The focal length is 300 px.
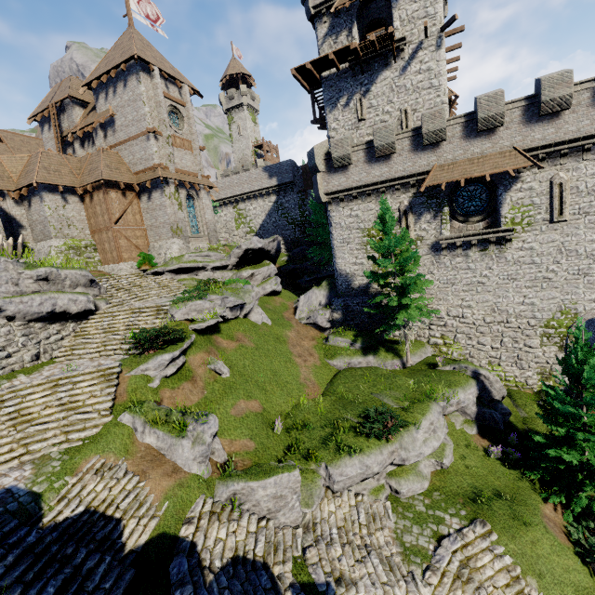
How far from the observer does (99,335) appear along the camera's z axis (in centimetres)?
1606

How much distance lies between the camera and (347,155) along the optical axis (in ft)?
68.6

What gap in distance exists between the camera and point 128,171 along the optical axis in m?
25.9

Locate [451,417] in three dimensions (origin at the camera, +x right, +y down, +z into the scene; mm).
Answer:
(8404, 6576, 16250)

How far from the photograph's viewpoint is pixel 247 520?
10.3 m

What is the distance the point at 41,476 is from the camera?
30.5 feet

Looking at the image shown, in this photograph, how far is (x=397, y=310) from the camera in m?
19.2

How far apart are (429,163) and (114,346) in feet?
70.9

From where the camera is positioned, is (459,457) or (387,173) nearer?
(459,457)

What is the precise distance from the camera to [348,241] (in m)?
23.0

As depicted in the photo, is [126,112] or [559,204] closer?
[559,204]

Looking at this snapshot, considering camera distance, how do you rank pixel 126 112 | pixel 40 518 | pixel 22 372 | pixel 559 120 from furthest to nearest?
pixel 126 112 > pixel 559 120 > pixel 22 372 > pixel 40 518

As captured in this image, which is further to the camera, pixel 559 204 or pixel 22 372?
pixel 559 204

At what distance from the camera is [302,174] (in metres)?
36.7

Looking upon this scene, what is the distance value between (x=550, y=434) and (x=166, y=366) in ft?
58.5

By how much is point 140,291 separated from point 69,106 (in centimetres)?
2061

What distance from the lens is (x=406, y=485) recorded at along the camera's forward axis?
13.5 meters

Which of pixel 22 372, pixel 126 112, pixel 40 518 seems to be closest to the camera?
pixel 40 518

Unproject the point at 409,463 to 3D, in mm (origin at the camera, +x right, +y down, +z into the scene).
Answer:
(5098, 7552, 13539)

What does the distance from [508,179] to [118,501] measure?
2463cm

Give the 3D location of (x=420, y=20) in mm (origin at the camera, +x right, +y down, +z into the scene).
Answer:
(9433, -21179, 22781)

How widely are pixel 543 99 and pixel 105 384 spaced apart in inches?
1028

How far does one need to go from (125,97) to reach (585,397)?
117ft
